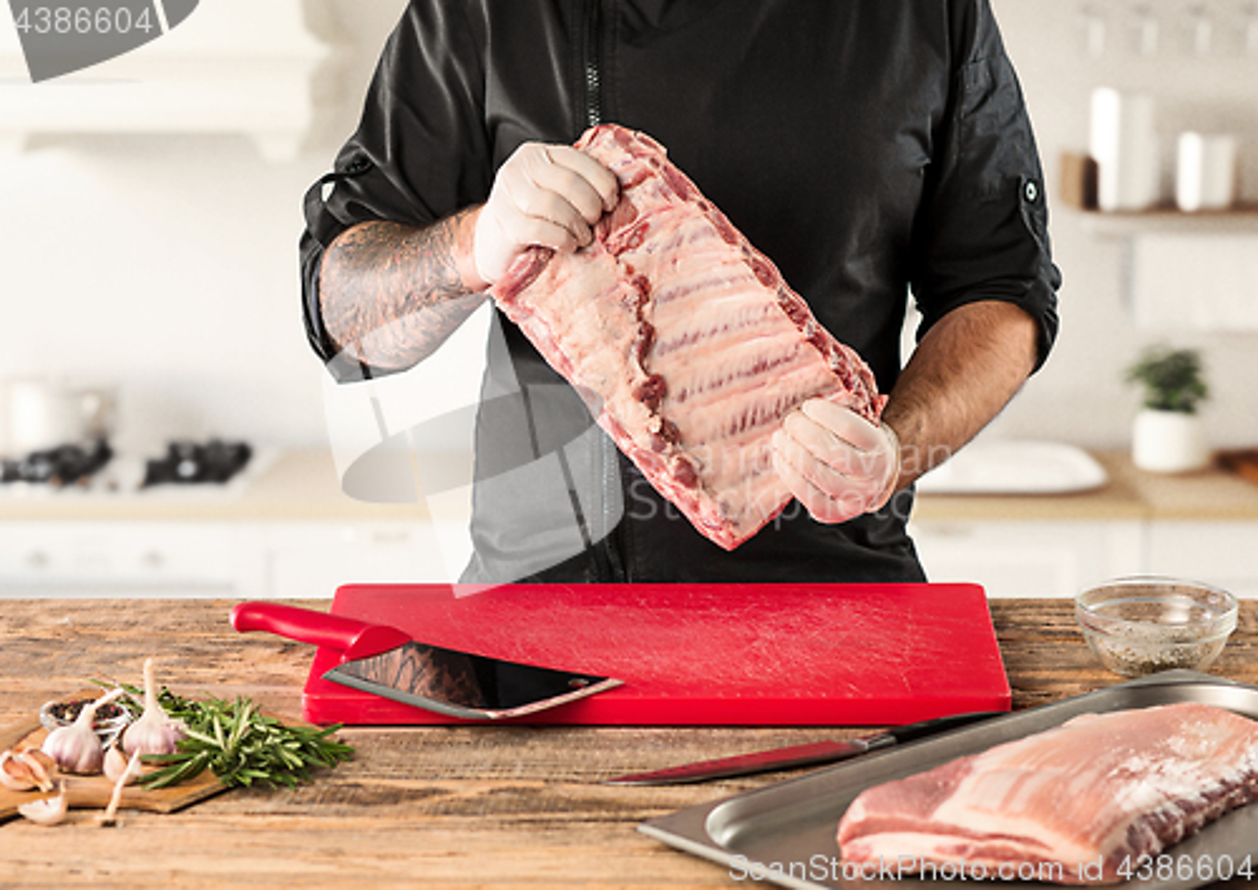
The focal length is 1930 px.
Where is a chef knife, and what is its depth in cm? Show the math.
Pixel: (796, 752)
Endpoints: (605, 783), (1002, 712)
Size in the image = √((1002 - 605)² + (783 - 712)²) = 403 px
Real size ≈ 27.3 cm
Distance = focal length × real size / size in the image = 1930 × 27.3 / 403 = 130.7 cm
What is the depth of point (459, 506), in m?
1.75
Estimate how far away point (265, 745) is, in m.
1.31
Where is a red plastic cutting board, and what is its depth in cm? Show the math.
Pixel: (703, 649)
Endpoints: (320, 649), (1000, 654)
Size in the image = √((1000 - 320)² + (654 - 649)²) = 680 px
Real size ≈ 53.9 cm
Distance = focal length × real size / size in the image = 1930 × 53.9 / 680 = 153.0 cm
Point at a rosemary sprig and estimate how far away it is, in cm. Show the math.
Pixel: (237, 745)
Endpoints: (129, 705), (350, 755)
Size in the image = √((350 - 129)² + (755 - 705)²) = 227 px
Real size ≈ 15.4 cm
Distance = focal length × real size / size in the image = 1930 × 15.4 / 227 = 130.9 cm
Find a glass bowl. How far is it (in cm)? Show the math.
Pixel: (1156, 624)
Endpoints: (1075, 619), (1234, 624)
Size in the image = √((1234 - 1075)² + (624 - 619)²) = 159 px
Real size ≈ 12.1 cm
Distance = focal length × real size / size in the image = 1930 × 12.1 / 159 = 146.9 cm
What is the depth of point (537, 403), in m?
1.74
